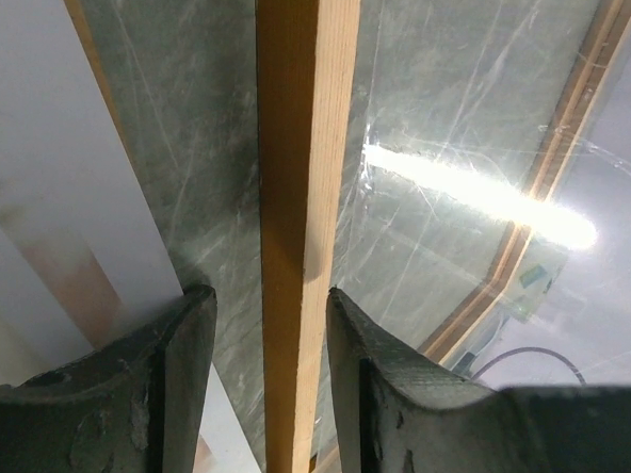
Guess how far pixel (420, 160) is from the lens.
Close to 22.7cm.
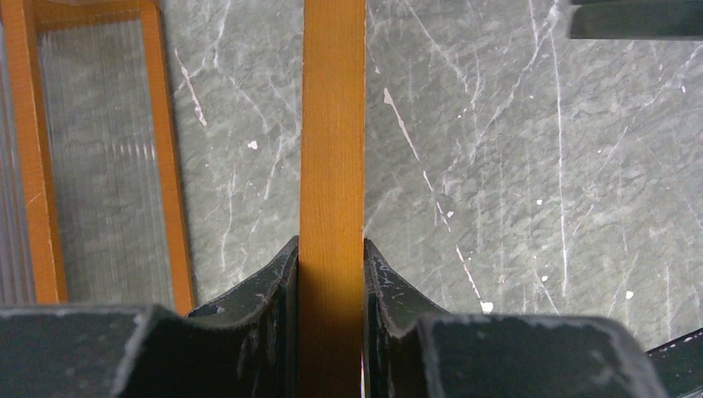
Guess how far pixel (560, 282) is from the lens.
Close to 44.2cm.
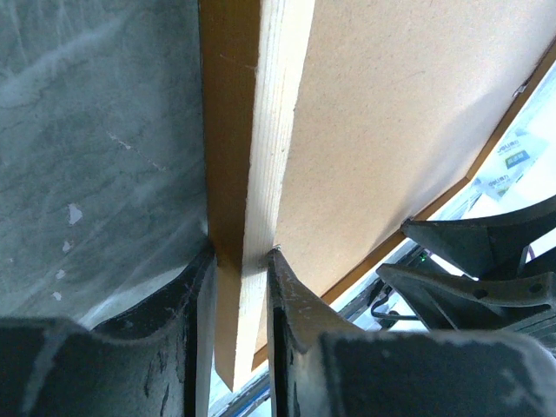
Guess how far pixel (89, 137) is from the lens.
Close to 8.1cm.
